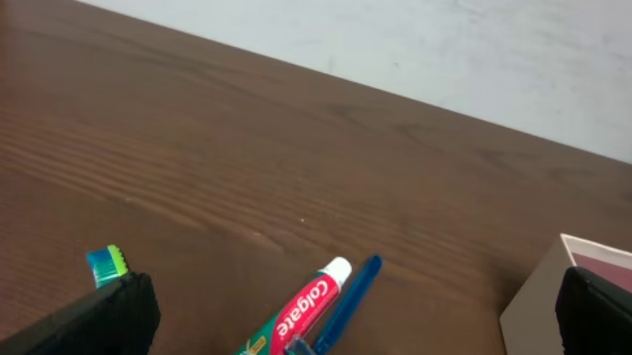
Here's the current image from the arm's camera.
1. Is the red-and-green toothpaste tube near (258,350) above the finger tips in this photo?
No.
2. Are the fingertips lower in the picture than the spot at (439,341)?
No.
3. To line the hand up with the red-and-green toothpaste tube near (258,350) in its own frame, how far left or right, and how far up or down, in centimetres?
Left 4.9 centimetres, down 13.6 centimetres.
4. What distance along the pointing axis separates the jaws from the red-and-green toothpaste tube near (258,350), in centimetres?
9.0 centimetres.
